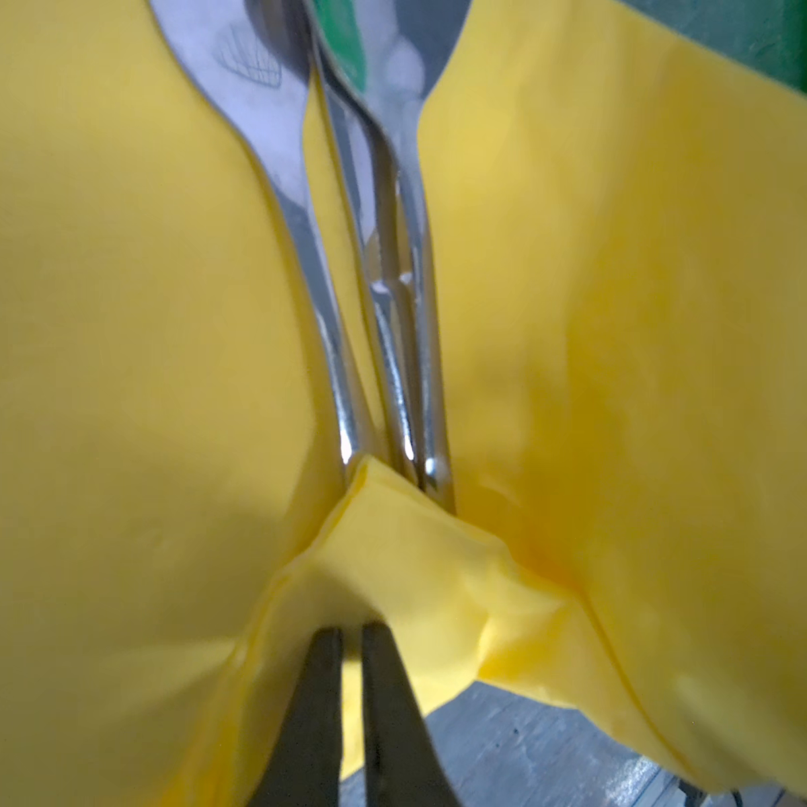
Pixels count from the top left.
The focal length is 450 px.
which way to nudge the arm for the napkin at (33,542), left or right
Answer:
left
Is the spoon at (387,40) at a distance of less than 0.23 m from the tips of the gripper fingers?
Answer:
yes
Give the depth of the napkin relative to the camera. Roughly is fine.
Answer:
~0.06 m
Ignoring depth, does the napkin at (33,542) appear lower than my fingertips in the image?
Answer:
no
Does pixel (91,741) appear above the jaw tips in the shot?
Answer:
no
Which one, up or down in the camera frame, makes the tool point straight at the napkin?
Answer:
up
